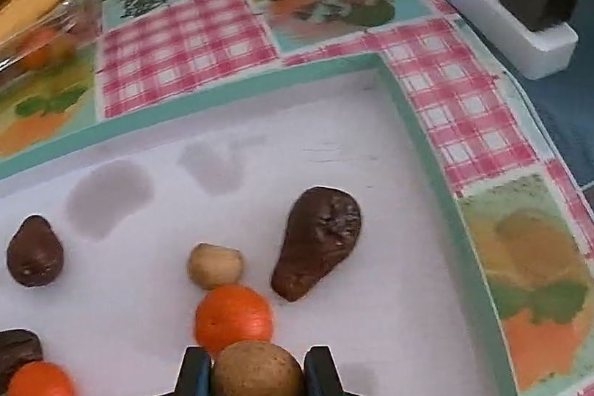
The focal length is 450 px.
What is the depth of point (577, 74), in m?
0.236
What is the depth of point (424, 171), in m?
0.212
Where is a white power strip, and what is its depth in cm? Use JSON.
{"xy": [506, 22], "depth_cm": 23.7}
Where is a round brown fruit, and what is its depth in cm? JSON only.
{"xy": [257, 387], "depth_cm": 10.7}
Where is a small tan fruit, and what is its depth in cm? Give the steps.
Pixel: (215, 264)
Opposite edges: (187, 263), (243, 274)
Size in the image = √((243 − 187)² + (274 − 263)²) = 57 px
Physical size ≈ 2.7 cm
Depth = focal length × physical size / size in the image = 450 × 2.7 / 57 = 21.3 cm
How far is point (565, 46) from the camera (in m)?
0.223
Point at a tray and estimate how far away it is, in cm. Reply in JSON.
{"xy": [328, 138], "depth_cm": 24.6}
